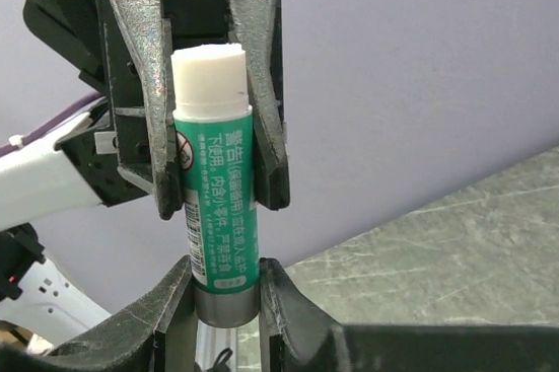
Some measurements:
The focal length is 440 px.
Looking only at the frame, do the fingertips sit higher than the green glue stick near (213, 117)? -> no
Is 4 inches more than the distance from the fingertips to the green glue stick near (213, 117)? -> yes
